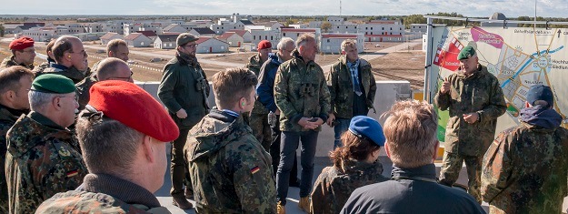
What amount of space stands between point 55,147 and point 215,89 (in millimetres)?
981

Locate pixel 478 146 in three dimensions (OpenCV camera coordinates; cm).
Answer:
(197, 40, 540)

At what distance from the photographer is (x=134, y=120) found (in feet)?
5.62

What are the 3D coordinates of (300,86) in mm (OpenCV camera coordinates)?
(162, -198, 5258)

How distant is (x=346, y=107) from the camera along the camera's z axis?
19.8 feet

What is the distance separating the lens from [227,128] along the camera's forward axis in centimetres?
301

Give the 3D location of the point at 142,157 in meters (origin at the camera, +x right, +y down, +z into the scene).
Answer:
(-0.46, 0.16, 1.74)

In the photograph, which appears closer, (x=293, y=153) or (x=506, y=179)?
(x=506, y=179)

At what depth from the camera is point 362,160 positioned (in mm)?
2959

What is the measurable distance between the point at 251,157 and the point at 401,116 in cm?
92

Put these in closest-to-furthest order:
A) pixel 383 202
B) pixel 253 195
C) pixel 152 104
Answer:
pixel 152 104 < pixel 383 202 < pixel 253 195

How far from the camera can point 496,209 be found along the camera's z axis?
13.0ft

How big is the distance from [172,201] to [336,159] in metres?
2.98

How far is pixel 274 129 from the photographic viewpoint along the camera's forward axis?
20.6 ft

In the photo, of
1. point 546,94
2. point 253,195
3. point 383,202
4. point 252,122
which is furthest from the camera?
point 252,122

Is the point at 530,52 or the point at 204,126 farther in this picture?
the point at 530,52

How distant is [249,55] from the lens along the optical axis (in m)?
77.7

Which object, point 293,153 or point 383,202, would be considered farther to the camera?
point 293,153

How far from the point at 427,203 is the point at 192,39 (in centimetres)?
366

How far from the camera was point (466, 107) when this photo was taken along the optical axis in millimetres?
5469

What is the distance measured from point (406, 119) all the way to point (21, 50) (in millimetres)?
5086

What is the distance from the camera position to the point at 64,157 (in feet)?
8.77

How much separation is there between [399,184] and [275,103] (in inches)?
128
